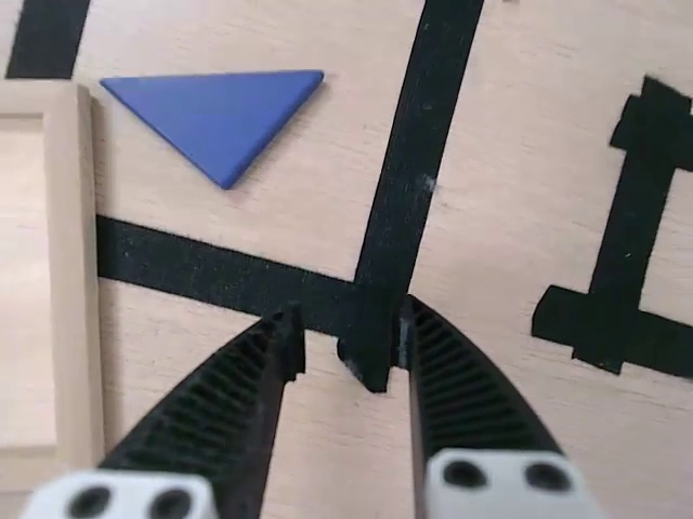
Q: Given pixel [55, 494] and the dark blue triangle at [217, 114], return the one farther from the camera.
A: The dark blue triangle at [217, 114]
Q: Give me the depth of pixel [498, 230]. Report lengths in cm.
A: ~16.5 centimeters
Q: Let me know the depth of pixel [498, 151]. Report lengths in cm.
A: ~16.5 centimeters
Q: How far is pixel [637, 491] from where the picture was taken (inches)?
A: ~6.8 inches
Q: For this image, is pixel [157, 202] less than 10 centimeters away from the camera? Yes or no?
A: No
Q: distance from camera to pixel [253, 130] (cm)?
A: ~14.9 centimeters
